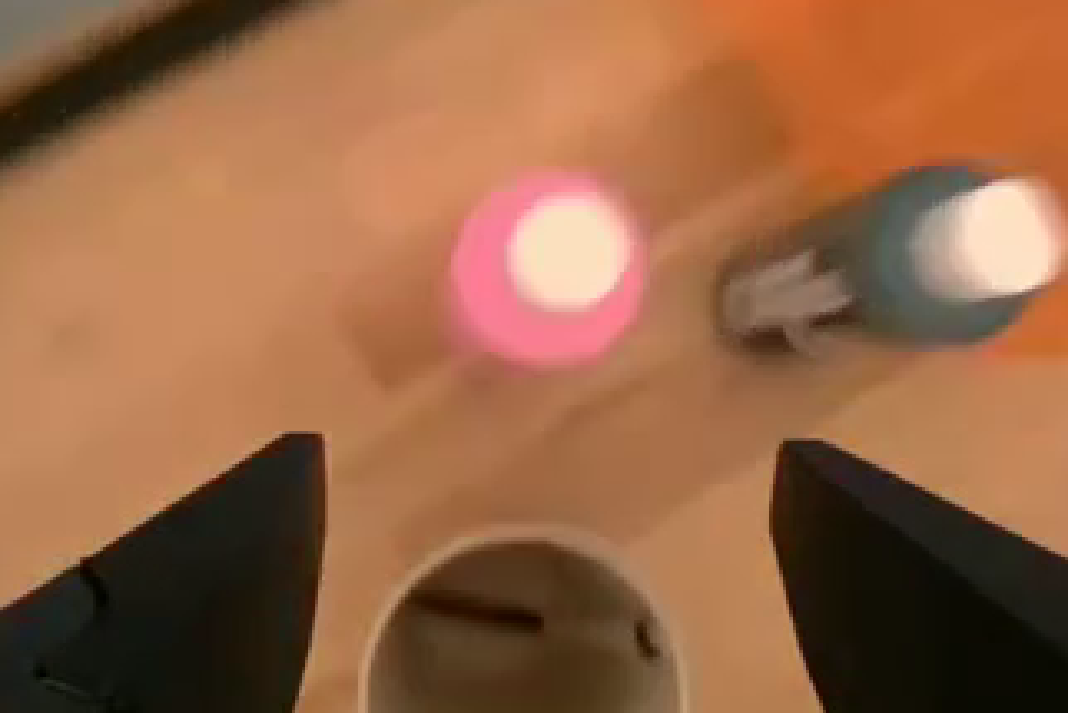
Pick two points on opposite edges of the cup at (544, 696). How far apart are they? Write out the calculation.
Real span ≈ 8.4 cm
Edge pixels: (366, 696), (684, 696)
Span in the image = 684 - 366 = 318 px
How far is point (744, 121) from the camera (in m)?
0.422
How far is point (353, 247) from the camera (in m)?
0.409
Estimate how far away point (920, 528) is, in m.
0.083
